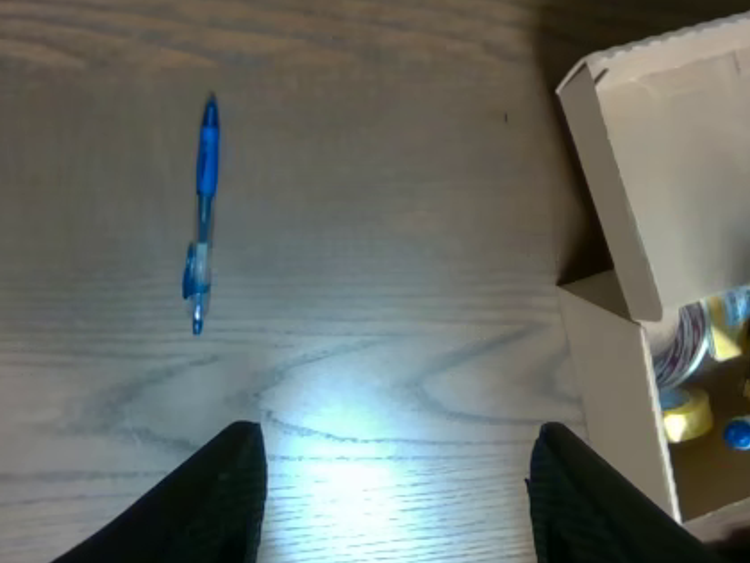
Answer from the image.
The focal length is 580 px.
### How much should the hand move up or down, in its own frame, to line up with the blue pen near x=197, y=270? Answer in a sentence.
The gripper should go 9.9 cm down.

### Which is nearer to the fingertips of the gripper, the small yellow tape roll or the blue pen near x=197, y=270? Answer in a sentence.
Pretty sure it's the blue pen.

